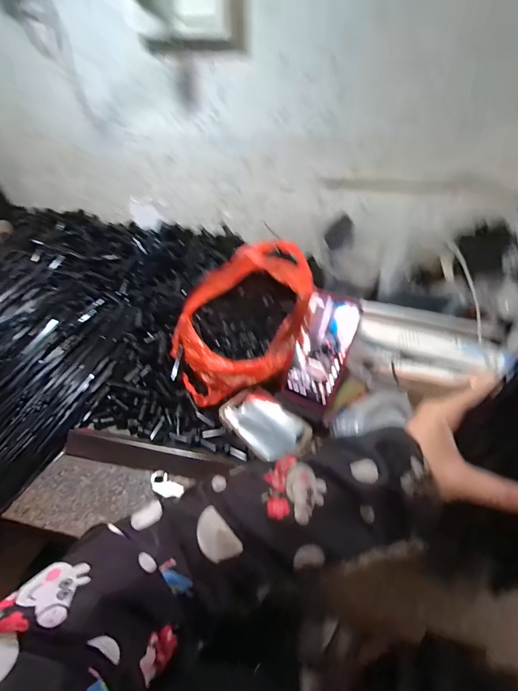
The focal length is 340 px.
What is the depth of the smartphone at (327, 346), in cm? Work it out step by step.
Edges: (340, 297), (304, 407)
True size across the line of sight ≈ 16.9 cm
Size in the image = √((340 − 304)² + (407 − 297)²) = 116 px
Depth = focal length × true size / size in the image = 340 × 16.9 / 116 = 49.5 cm
